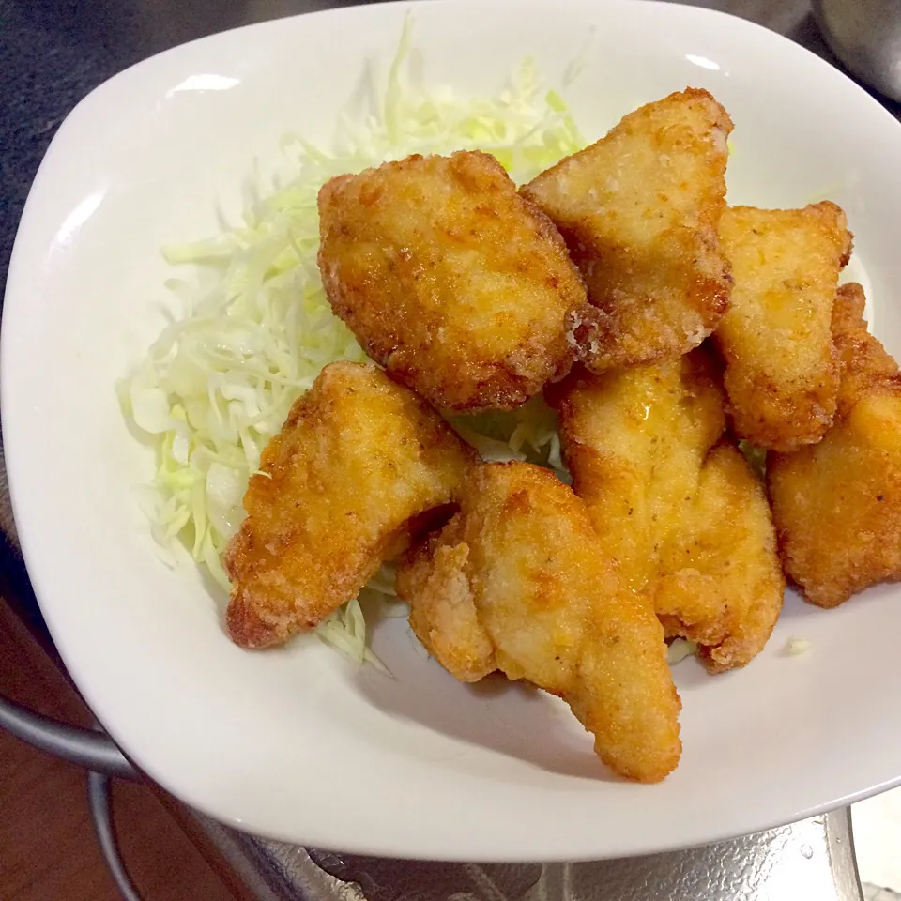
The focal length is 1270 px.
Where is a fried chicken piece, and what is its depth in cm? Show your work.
Location: (675, 500)
Edge pixels: (613, 374), (751, 658)
Span in the image = √((751 − 613)² + (658 − 374)²) = 316 px
Real span ≈ 7.5 cm
Depth = focal length × real span / span in the image = 1270 × 7.5 / 316 = 30.1 cm
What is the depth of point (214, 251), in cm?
33.0
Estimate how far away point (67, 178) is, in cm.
30.5
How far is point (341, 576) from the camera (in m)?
0.29
